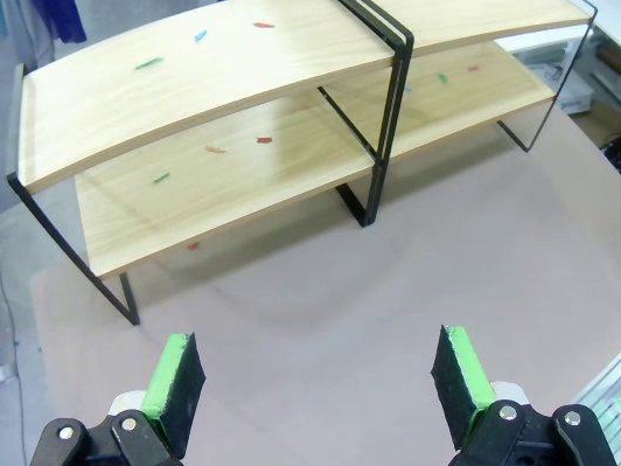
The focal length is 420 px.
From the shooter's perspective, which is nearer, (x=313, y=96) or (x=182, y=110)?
(x=182, y=110)

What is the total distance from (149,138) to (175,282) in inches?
13.27

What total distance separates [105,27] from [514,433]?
289.9cm

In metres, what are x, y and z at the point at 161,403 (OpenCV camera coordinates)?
(-0.038, 0.044, 0.098)

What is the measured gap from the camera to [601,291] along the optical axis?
0.644 m

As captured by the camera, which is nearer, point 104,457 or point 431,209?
point 104,457

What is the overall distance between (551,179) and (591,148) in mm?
183

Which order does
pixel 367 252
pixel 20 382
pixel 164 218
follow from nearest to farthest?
pixel 164 218 < pixel 367 252 < pixel 20 382

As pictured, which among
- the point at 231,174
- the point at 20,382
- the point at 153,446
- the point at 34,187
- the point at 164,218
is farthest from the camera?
the point at 20,382

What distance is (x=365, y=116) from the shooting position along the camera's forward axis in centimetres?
62.2

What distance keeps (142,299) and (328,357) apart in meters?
0.307

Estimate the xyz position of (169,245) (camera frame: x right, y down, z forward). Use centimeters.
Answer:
(-17.5, 1.6, 50.7)

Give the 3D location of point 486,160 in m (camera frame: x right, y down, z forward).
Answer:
(0.351, -0.144, 0.788)

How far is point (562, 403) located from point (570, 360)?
0.252 feet

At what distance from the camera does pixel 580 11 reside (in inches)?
20.45

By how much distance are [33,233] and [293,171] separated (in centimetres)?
163.8

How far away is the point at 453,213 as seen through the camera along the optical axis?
72.4 centimetres

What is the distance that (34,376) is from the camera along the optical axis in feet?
4.341

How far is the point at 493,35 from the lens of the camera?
1.513 ft

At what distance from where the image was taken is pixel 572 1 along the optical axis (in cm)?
52.9

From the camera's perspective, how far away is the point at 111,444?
3.32 inches

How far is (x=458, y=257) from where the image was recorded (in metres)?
0.679

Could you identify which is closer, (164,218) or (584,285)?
(164,218)
